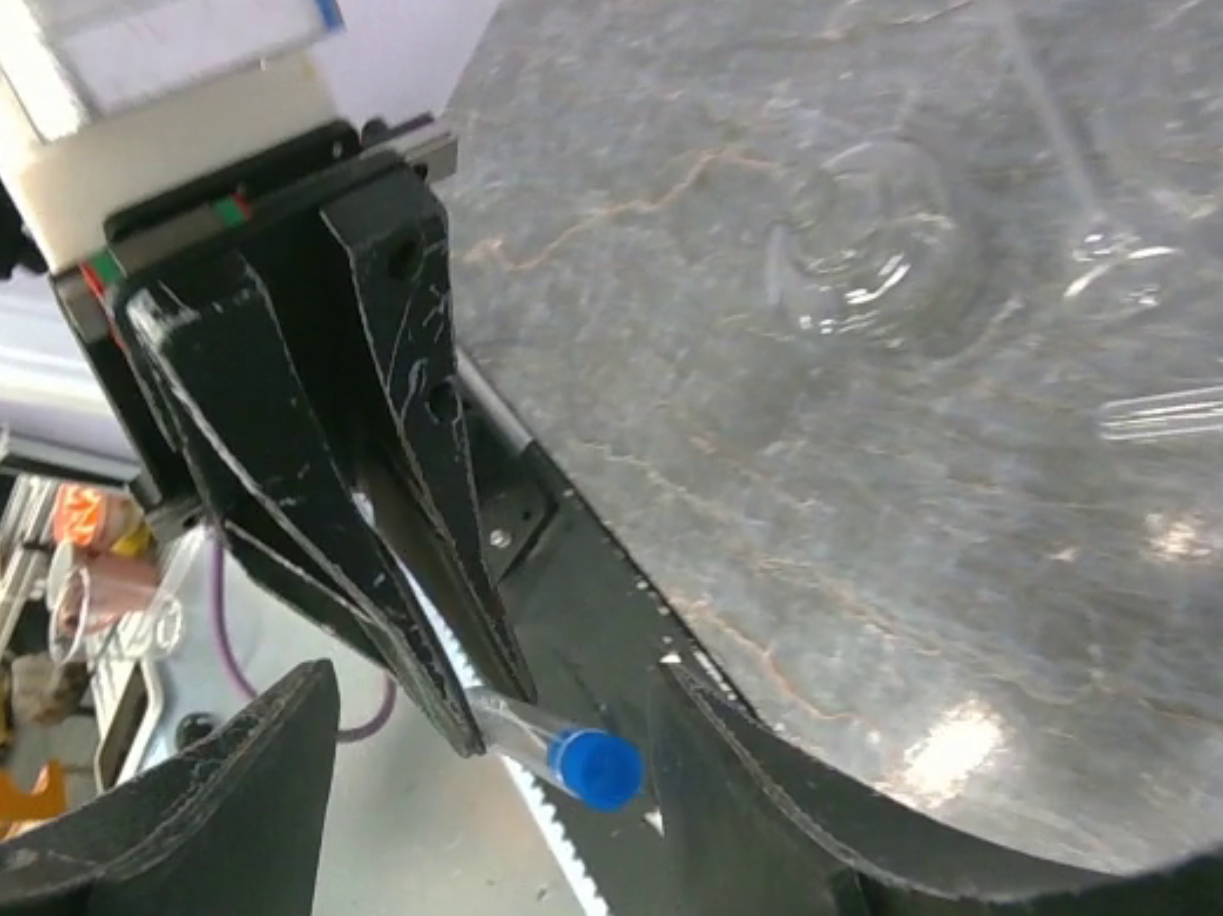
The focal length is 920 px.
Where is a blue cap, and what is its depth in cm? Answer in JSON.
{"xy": [595, 762], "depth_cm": 16.0}
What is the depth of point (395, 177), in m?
0.164
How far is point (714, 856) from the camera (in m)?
0.104
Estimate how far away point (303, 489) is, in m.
0.178
